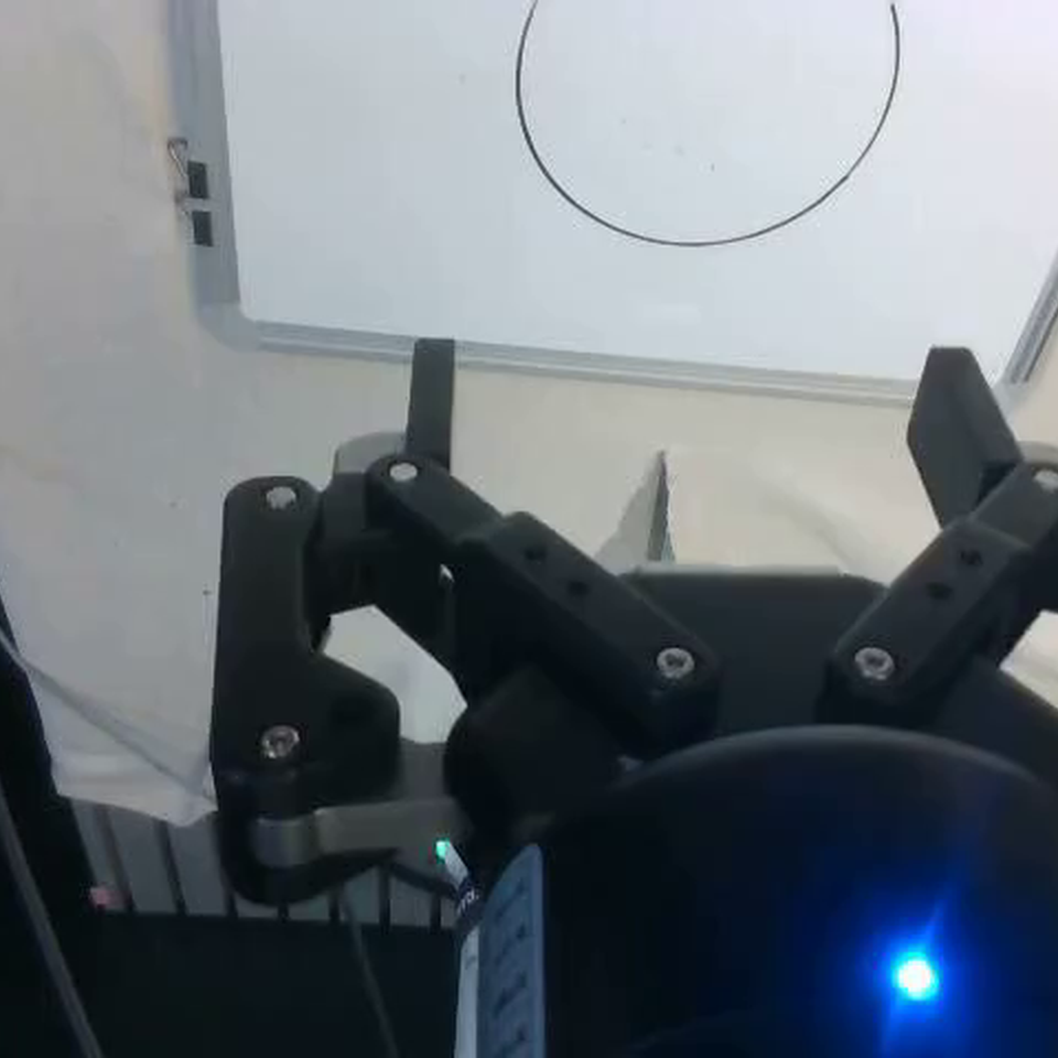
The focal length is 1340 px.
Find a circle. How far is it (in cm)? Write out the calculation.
Pixel: (708, 109)
Opposite edges: (525, 121), (878, 121)
Apparent span = 878 - 525 = 353 px
Real span ≈ 14.3 cm
Depth = focal length × real span / apparent span = 1340 × 14.3 / 353 = 54.3 cm
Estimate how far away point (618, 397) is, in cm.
66.3
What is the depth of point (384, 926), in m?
1.095
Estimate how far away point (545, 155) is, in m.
0.563
